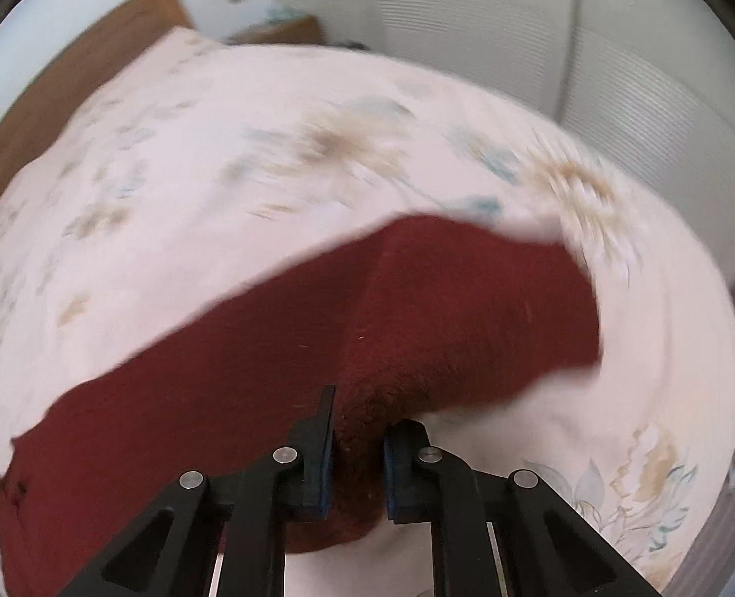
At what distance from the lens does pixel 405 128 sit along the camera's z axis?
0.251 m

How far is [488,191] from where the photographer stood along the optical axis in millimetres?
209

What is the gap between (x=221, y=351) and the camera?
6.87 inches

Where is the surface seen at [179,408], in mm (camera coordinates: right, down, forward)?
(-119, 68, 160)

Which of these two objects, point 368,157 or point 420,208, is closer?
point 420,208

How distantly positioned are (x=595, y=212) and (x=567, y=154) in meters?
0.076

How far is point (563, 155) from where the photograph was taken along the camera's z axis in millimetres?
220

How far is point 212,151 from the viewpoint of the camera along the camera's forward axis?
290mm

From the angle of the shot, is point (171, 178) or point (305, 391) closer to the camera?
point (305, 391)

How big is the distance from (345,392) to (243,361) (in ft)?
0.331

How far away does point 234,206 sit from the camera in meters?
0.234

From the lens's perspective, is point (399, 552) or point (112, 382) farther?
point (112, 382)

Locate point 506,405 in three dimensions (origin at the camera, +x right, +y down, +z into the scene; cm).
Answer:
(7.4, 5.6, 14.6)

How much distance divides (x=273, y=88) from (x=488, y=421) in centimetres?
45.3

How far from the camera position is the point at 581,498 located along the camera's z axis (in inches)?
4.49

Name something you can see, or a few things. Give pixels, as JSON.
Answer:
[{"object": "bedside table", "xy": [281, 29]}, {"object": "wooden headboard", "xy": [66, 102]}]

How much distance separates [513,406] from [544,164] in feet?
0.654

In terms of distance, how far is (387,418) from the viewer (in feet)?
0.300
